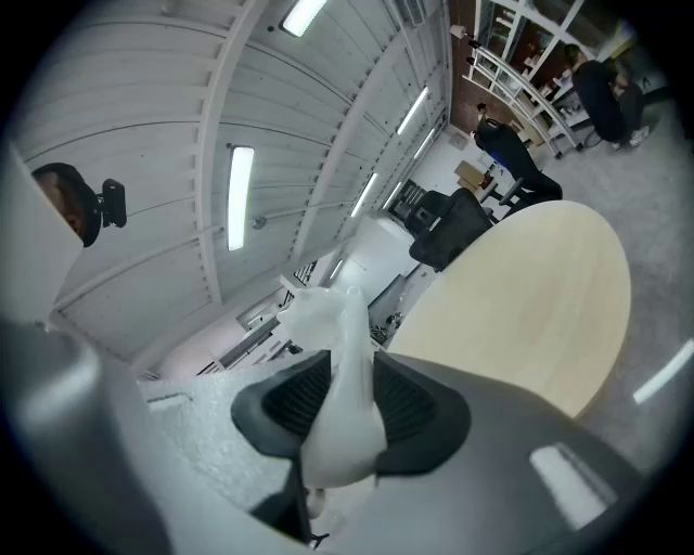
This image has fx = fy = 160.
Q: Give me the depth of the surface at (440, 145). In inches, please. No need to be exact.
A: Somewhere near 186 inches.
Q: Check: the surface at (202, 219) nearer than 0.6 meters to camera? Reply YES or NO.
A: NO
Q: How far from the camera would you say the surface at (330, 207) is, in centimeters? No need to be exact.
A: Roughly 360 centimeters.
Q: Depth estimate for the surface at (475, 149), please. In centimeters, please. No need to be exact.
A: Roughly 432 centimeters.
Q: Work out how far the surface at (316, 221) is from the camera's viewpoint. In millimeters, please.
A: Close to 3520 millimeters.
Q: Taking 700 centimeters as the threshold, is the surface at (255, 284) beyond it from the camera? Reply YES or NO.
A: NO
